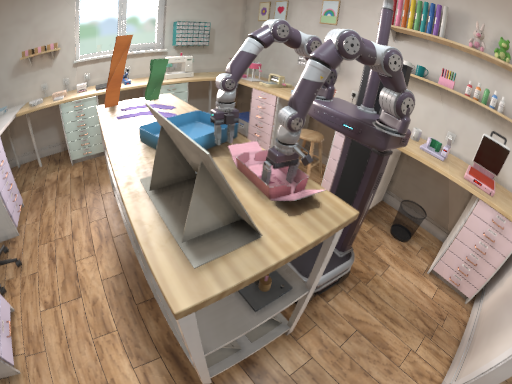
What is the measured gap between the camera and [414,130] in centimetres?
168.2

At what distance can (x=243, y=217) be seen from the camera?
63.4 cm

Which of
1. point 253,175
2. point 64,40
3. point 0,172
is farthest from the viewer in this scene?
point 64,40

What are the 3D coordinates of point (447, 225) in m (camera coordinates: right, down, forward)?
(1.790, 0.313, 1.802)

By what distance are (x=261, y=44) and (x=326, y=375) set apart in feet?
4.856

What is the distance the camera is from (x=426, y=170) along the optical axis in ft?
6.165

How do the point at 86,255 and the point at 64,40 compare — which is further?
the point at 64,40

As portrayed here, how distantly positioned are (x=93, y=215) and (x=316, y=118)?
1.821m

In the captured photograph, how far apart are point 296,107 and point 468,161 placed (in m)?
1.897

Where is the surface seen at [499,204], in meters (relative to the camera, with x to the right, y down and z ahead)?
(1.552, 0.080, 1.020)

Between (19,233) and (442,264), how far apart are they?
3.379 meters

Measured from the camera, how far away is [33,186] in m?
1.887

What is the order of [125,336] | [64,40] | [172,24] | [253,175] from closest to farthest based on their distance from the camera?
[253,175] → [125,336] → [64,40] → [172,24]

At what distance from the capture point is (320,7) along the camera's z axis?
2.165 meters

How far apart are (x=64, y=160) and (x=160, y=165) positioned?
2.677 m

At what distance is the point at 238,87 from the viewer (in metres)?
3.824

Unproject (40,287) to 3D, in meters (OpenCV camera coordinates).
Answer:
(-1.398, 0.619, 1.077)

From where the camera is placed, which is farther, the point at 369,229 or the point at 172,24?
the point at 172,24

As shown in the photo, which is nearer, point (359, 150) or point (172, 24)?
point (359, 150)

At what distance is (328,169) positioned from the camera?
2129 mm

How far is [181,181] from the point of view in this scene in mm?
781

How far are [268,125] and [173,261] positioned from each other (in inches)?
90.47

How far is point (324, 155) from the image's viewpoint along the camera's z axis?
284.1cm
